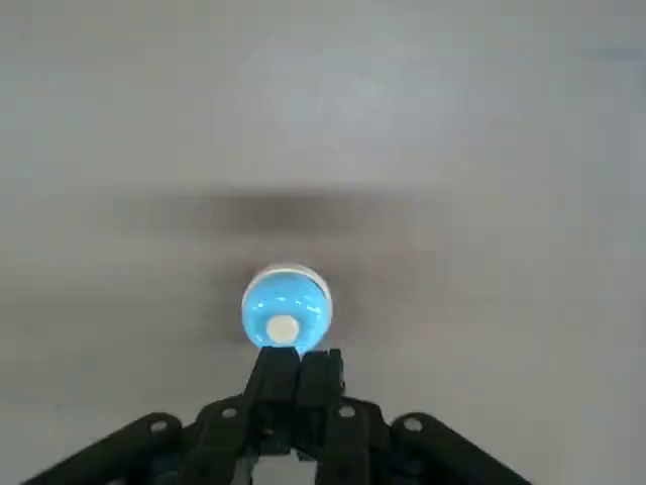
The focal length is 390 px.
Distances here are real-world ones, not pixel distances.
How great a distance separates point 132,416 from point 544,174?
355 mm

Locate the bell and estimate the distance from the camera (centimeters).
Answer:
(287, 314), 24.9 centimeters

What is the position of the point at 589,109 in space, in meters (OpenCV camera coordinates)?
(0.173, -0.090, 0.254)

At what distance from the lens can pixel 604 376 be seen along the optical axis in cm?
30.3

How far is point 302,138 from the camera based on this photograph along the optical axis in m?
0.26

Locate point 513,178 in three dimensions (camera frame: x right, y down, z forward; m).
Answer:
(0.127, -0.047, 0.264)

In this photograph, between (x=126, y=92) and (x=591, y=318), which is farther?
(x=591, y=318)

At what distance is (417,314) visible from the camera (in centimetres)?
28.8

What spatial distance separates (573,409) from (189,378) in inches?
12.01

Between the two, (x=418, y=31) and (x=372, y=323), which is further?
(x=372, y=323)

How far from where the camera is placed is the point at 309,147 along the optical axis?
258 mm

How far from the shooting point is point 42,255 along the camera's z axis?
0.896ft

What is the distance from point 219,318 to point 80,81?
181mm

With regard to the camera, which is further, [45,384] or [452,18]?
[45,384]

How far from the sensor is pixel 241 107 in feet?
0.82

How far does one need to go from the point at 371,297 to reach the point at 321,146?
0.11m

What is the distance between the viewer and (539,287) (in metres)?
0.28

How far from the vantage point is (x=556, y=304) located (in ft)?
0.94
